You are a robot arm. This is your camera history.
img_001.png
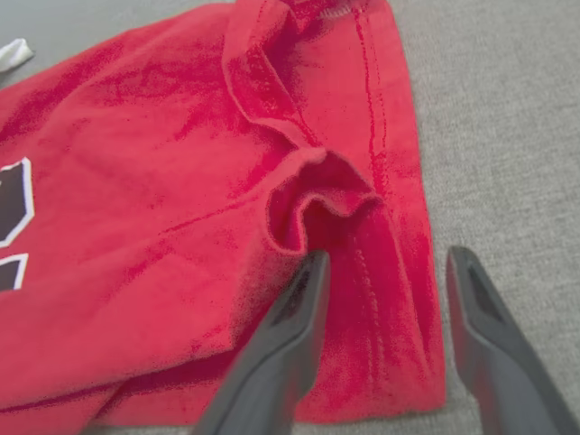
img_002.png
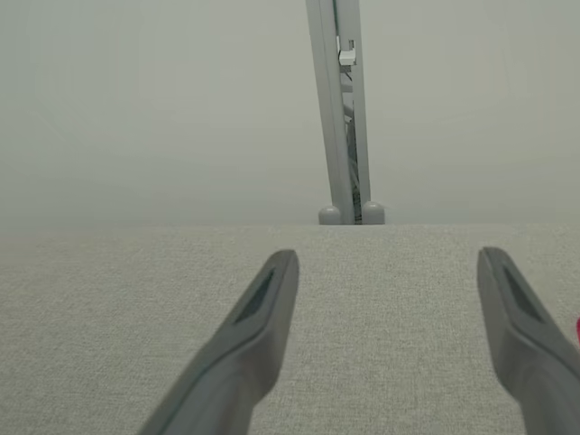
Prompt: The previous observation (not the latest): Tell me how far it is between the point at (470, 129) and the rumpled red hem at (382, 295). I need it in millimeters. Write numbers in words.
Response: sixty-nine millimetres

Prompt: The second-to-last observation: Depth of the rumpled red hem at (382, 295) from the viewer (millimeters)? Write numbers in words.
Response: one hundred twenty-eight millimetres

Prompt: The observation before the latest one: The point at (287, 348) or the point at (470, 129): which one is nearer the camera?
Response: the point at (287, 348)

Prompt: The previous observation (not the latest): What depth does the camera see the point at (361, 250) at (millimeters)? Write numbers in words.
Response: one hundred thirty-two millimetres

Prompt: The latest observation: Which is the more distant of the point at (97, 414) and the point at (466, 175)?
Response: the point at (466, 175)

